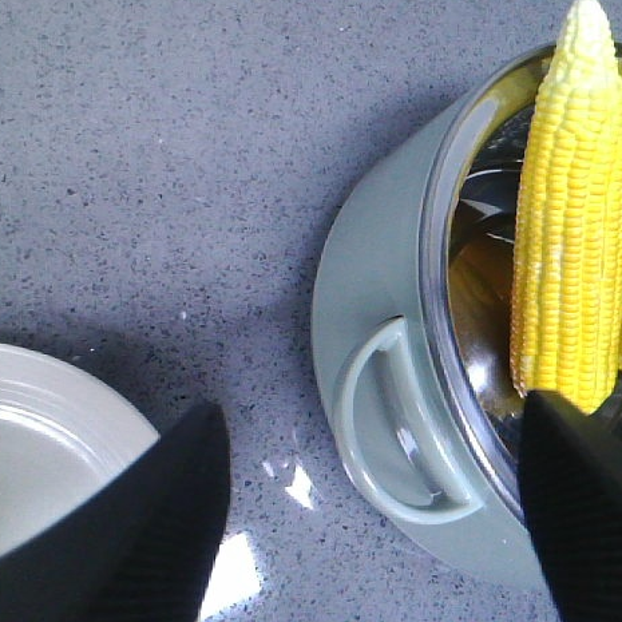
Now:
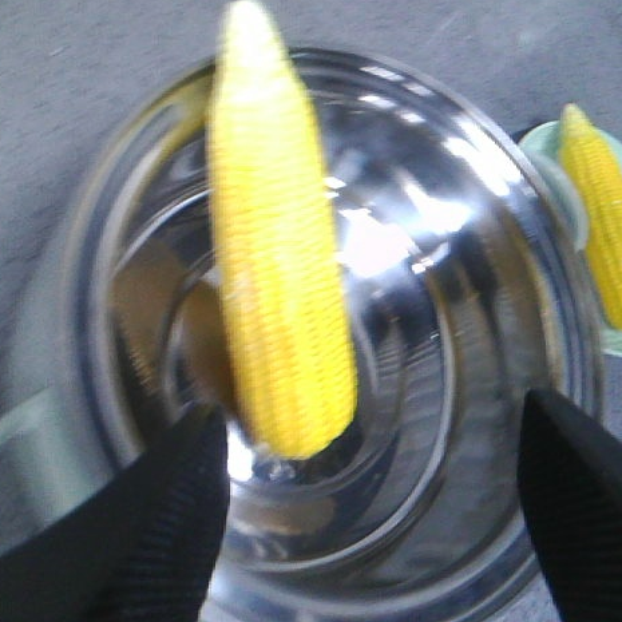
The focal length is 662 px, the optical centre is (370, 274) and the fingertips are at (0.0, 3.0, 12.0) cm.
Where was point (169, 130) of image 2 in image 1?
[506, 103]
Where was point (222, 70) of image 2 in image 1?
[559, 57]
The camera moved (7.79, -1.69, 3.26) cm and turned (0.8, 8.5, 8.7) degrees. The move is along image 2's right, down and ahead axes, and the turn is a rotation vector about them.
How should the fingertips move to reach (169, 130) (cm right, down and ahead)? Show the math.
Match in image 1: (506, 103)
Lens distortion: small
Without the rotation = (506, 103) rotated by (-0.8, -8.5, -8.7) degrees = (380, 105)
Shift in x = 380 - 169 = 211 px
Pixels from centre = 380 - 370 = 10 px
Depth = (focal length · move right - pixels from centre · move ahead) / shift = (662 · 7.79 - 10 · 3.26) / 211 = (5156.98 - 32.6) / 211 = 5124.38 / 211 = 24.3 cm
Right of the camera = (x - centre x) · depth / focal length = (169 - 370) · 24.3 / 662 = -7.4 cm
Down from the camera = (y - centre y) · depth / focal length = (130 - 274) · 24.3 / 662 = -5.3 cm
From the fingertips = (right, down, depth) - fingertips = (-7.4, -5.3, 24.3) - (0.0, 3.0, 12.0) = (-7.4, -8.3, 12.3) cm
Between the fingers? no
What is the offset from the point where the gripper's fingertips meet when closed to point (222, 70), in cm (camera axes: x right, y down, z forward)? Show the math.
Match in image 1: (559, 57)
Lens distortion: small
Without the rotation = (559, 57) rotated by (-0.8, -8.5, -8.7) degrees = (423, 55)
Shift in x = 423 - 222 = 201 px
Pixels from centre = 423 - 370 = 53 px
Depth = (focal length · move right - pixels from centre · move ahead) / shift = (662 · 7.79 - 53 · 3.26) / 201 = (5156.98 - 172.78) / 201 = 4984.2 / 201 = 24.8 cm
Right of the camera = (x - centre x) · depth / focal length = (222 - 370) · 24.8 / 662 = -5.5 cm
Down from the camera = (y - centre y) · depth / focal length = (70 - 274) · 24.8 / 662 = -7.6 cm
From the fingertips = (right, down, depth) - fingertips = (-5.5, -7.6, 24.8) - (0.0, 3.0, 12.0) = (-5.5, -10.6, 12.8) cm
Between the fingers? no
